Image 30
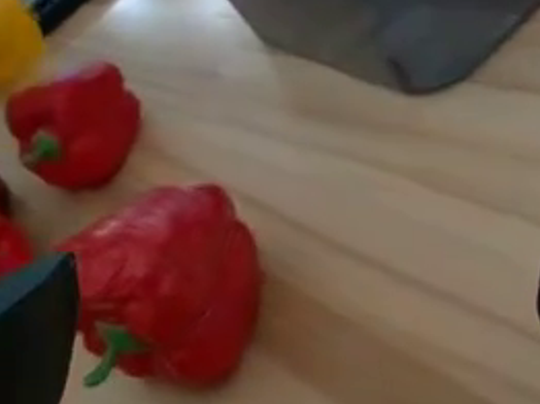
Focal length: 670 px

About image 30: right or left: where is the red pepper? left
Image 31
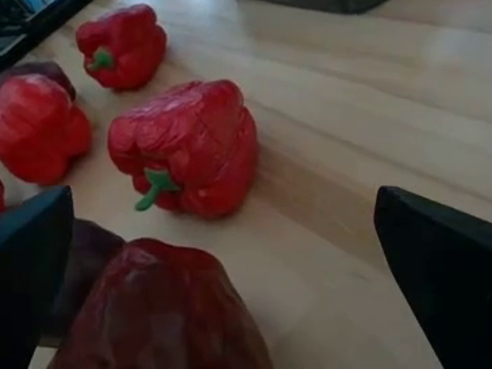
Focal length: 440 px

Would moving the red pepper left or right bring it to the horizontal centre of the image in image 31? right
